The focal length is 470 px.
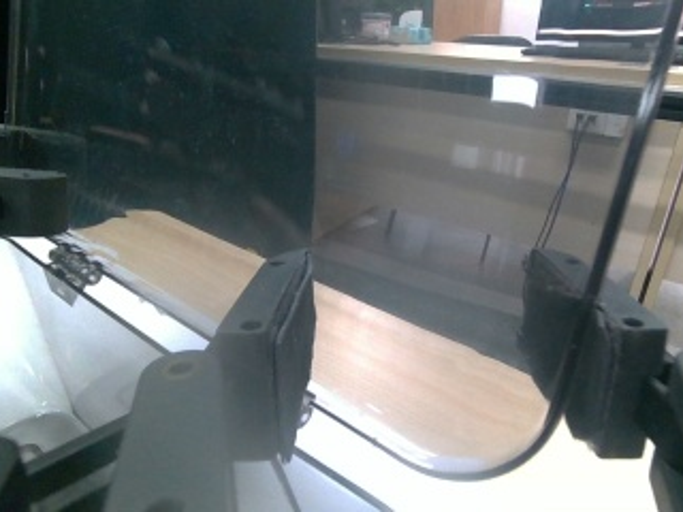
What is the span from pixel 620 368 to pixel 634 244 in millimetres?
1273

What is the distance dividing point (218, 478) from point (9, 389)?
23.5 centimetres

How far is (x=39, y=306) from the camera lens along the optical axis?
0.21m

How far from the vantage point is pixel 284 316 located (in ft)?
0.26

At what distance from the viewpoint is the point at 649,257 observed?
110.9 centimetres

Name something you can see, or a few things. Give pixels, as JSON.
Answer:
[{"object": "lid", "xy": [442, 161]}]

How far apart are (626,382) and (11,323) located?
9.57 inches

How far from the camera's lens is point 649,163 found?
102.7 cm

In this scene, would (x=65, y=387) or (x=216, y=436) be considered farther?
(x=65, y=387)

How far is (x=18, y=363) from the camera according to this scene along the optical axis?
0.23 meters

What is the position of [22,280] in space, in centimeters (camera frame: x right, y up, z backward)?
(-13.5, -1.0, -20.9)

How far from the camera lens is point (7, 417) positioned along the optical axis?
0.771 ft

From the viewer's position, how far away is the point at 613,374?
2.54 inches

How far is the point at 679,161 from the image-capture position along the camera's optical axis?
988 millimetres

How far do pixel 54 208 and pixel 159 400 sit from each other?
14.5 centimetres

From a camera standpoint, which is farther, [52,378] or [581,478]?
[52,378]

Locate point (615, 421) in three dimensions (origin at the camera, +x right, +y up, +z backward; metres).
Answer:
(0.041, -0.025, -0.065)

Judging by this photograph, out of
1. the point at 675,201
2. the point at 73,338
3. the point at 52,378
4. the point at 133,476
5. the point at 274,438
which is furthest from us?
the point at 675,201
